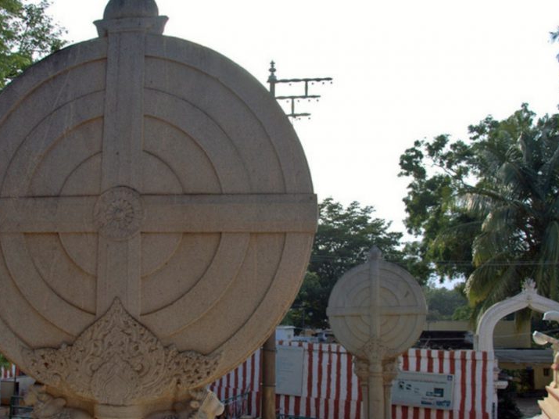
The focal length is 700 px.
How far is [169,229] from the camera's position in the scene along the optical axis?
3.13m

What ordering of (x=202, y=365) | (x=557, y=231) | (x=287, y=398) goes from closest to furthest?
(x=202, y=365), (x=287, y=398), (x=557, y=231)

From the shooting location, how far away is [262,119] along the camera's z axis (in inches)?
121

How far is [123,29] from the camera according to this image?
128 inches

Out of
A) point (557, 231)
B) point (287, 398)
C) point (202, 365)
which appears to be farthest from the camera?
point (557, 231)

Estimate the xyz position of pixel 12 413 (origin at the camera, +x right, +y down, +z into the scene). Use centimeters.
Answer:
(-514, 392, 1340)

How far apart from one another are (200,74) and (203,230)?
70 centimetres

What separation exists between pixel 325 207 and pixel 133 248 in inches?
1445

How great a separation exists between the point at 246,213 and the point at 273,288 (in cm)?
34

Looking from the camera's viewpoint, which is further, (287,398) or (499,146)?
(499,146)

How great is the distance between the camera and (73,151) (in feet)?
10.6

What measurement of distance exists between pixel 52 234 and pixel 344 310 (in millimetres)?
5522

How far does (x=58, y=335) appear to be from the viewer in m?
3.20

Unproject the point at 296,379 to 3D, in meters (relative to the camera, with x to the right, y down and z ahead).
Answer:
(0.42, 4.13, 17.15)

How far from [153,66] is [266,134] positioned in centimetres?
63

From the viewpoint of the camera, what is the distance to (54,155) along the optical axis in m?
3.25

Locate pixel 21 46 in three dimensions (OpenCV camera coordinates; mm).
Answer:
(-3977, -2513, 10738)

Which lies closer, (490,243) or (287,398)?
(287,398)

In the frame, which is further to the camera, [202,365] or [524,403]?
[524,403]

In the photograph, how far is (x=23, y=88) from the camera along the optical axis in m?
3.27

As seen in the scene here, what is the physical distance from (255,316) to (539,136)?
25682mm

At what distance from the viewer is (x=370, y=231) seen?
38.3m

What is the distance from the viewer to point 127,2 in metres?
3.30
